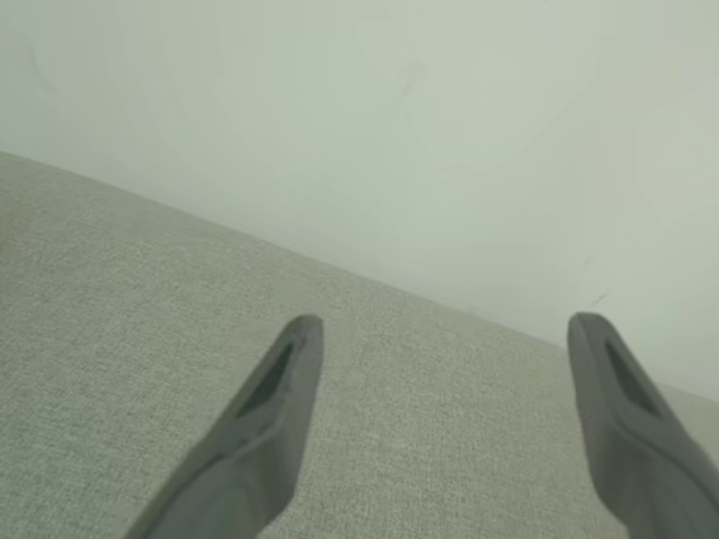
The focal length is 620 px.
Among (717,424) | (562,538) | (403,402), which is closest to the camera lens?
(562,538)

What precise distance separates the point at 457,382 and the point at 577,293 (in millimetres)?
312

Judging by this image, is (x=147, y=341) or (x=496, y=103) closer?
(x=147, y=341)

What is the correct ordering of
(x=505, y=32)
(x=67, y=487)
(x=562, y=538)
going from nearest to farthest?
(x=67, y=487)
(x=562, y=538)
(x=505, y=32)

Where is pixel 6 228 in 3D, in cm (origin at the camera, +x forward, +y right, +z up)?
(38.1, -20.3, 2.3)

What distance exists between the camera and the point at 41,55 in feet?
1.972

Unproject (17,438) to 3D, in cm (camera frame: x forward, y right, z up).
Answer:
(25.0, -13.3, -6.7)

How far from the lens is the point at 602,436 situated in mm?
84

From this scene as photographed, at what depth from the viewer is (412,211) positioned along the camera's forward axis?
24.26 inches

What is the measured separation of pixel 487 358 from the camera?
423 millimetres

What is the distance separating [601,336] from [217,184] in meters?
0.567

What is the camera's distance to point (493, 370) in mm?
406

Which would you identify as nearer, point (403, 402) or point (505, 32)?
point (403, 402)

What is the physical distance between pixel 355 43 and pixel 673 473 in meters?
0.544

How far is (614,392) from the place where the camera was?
0.084 meters

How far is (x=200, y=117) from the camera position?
60.5 centimetres

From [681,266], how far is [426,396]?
15.71 inches

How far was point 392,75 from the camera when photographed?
1.870 feet

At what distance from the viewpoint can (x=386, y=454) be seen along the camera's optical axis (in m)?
0.296

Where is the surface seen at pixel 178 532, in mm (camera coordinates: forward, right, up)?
(66, -19, -28)

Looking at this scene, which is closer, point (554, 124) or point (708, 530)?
point (708, 530)

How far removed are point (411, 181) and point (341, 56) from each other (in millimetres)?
130

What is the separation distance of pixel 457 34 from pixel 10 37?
0.402 m
